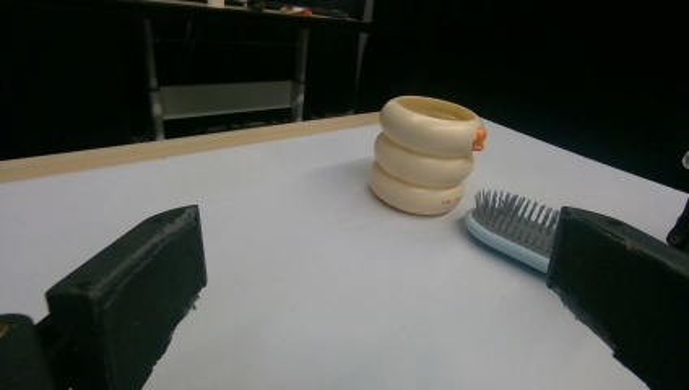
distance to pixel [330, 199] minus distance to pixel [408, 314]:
11.8 cm.
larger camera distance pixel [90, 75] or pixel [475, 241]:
Pixel [90, 75].
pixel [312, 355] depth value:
21.0 cm.
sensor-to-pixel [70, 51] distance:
110.3 cm.
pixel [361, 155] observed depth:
47.6 cm.
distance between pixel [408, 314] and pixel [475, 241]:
12.7 cm.
